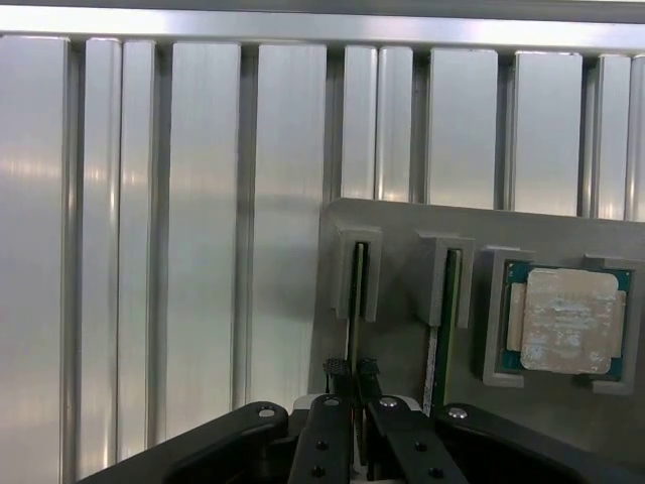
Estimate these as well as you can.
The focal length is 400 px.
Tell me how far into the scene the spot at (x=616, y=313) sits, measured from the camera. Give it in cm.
16.5 centimeters.
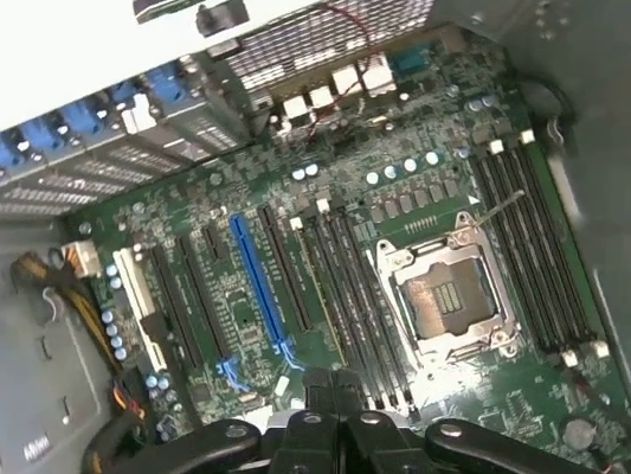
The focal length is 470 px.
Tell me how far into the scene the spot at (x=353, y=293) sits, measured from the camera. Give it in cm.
31.2 centimeters.
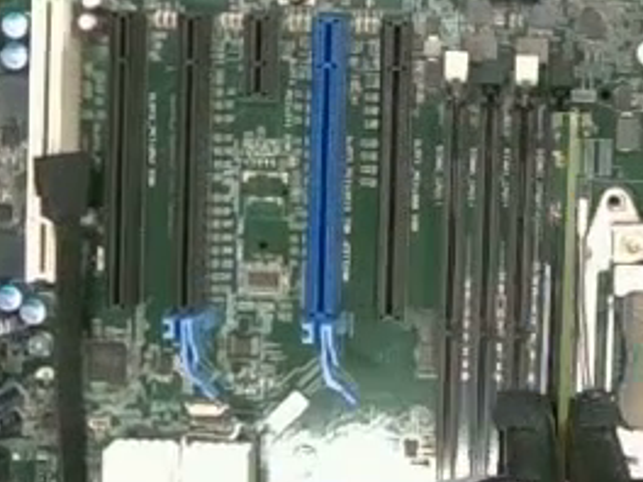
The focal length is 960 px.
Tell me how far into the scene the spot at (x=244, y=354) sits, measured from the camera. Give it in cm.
30.8 centimeters.
